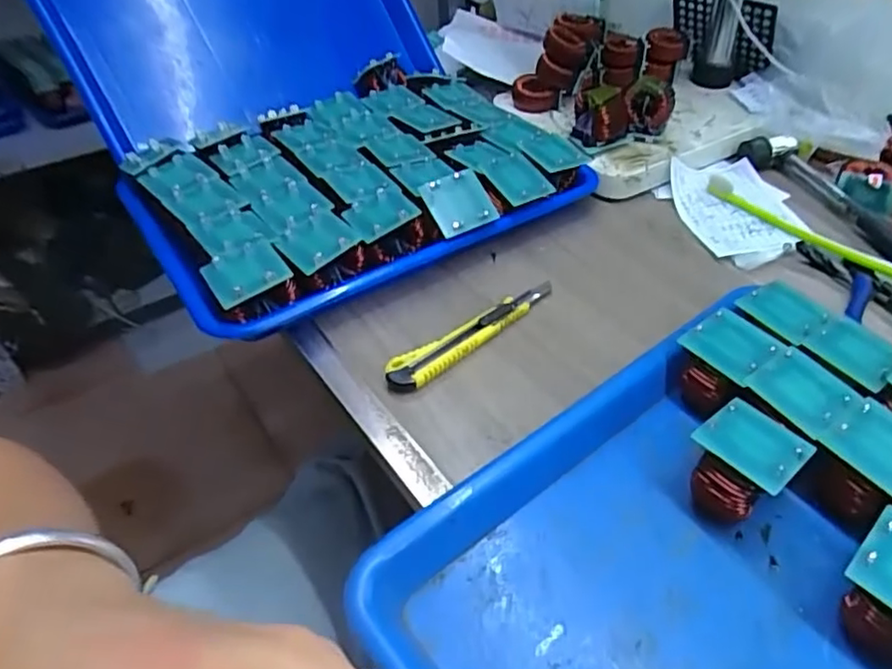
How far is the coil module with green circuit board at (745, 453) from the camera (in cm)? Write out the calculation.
Opposite edges: (774, 419), (695, 509)
Real size across the view ≈ 6.2 cm
Size in pixels = √((774 − 695)² + (509 − 419)²) = 120 px
Focal length ≈ 620 px
Depth = focal length × real size ÷ size in pixels = 620 × 6.2 ÷ 120 = 32.0 cm
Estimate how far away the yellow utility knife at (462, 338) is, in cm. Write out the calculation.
Opposite edges: (385, 379), (551, 291)
Real size across the view ≈ 12.7 cm
Size in pixels = √((551 − 385)² + (379 − 291)²) = 188 px
Depth = focal length × real size ÷ size in pixels = 620 × 12.7 ÷ 188 = 41.9 cm
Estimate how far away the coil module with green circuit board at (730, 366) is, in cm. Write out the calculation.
Opposite edges: (684, 402), (762, 330)
Real size across the view ≈ 6.4 cm
Size in pixels = √((762 − 684)² + (402 − 330)²) = 106 px
Depth = focal length × real size ÷ size in pixels = 620 × 6.4 ÷ 106 = 37.4 cm
